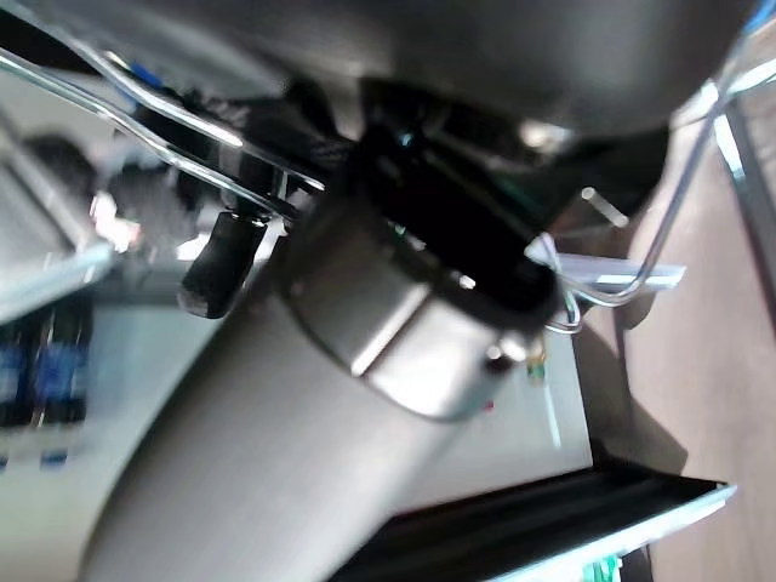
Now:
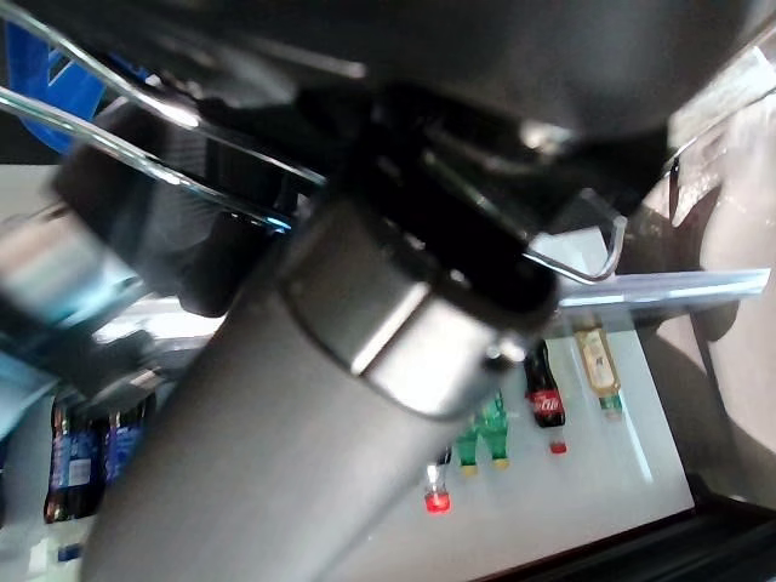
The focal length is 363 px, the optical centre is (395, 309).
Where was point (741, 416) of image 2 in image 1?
[641, 395]
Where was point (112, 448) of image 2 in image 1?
[43, 364]
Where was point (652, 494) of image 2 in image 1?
[558, 451]
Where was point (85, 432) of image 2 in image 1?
[13, 345]
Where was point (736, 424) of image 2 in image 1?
[636, 401]
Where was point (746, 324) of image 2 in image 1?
[657, 317]
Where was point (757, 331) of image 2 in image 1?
[664, 323]
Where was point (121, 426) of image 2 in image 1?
[54, 341]
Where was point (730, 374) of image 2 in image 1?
[637, 357]
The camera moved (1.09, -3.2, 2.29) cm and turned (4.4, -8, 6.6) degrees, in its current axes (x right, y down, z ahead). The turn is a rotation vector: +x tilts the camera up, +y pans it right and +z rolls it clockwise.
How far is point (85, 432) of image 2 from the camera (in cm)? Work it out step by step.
Match in image 1: (13, 345)
Lens distortion: too large to triangulate
Depth ≈ 50.8 cm
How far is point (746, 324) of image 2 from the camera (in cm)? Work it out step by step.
Match in image 1: (657, 317)
Lens distortion: small
Without the rotation = (657, 317) rotated by (-4.4, 8, -6.6) degrees = (745, 310)
Parallax in y = 310 − 324 = -14 px
Pixels from centre = 310 − 309 = 1 px
Depth = (focal length × move down − pixels from centre × move ahead) / parallax = (363 × (-3.2) − 1 × 2.29) / (-14) = (-1161.6 − 2.29) / (-14) = -1163.89 / (-14) = 83.1 cm
